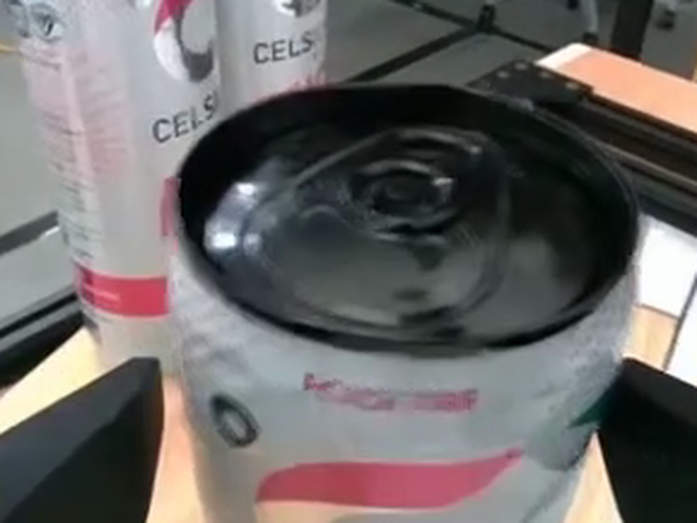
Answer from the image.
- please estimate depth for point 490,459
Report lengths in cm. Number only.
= 8.2
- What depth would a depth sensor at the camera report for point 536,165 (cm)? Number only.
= 9.9
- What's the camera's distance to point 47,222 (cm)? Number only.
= 180.6
